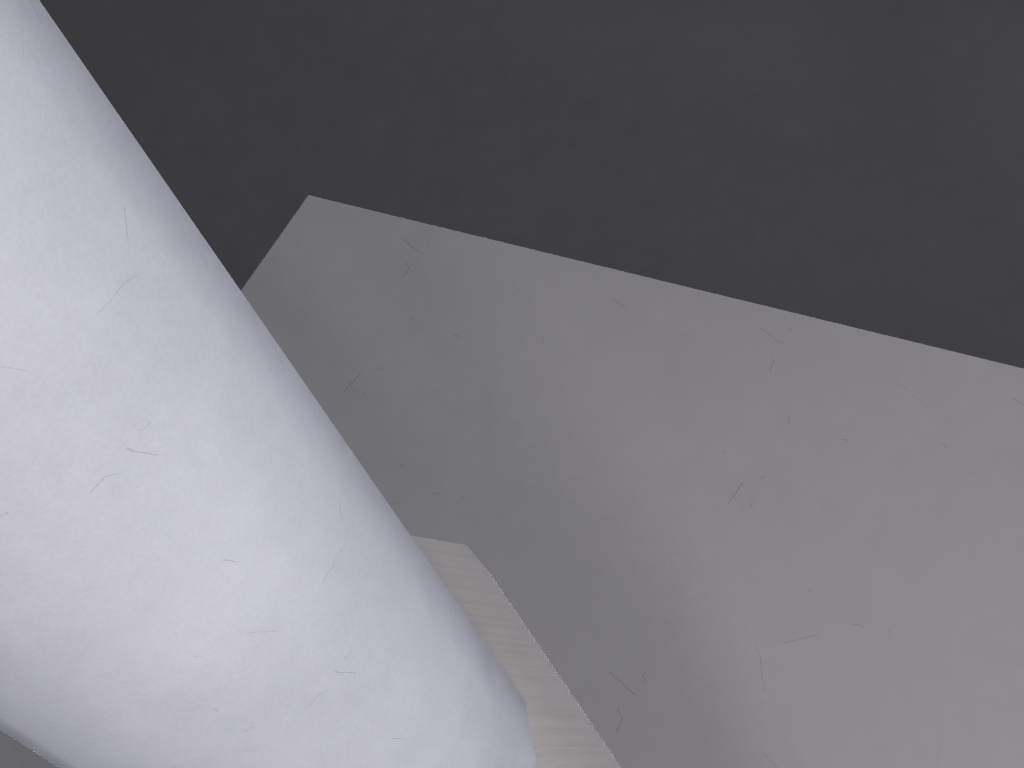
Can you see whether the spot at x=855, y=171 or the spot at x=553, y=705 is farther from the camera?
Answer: The spot at x=855, y=171
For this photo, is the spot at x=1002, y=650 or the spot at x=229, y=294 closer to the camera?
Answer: The spot at x=229, y=294
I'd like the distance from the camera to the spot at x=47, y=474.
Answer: 19.6 centimetres
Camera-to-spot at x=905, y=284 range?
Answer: 150.6 centimetres
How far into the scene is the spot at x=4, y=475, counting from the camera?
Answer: 19.1 centimetres
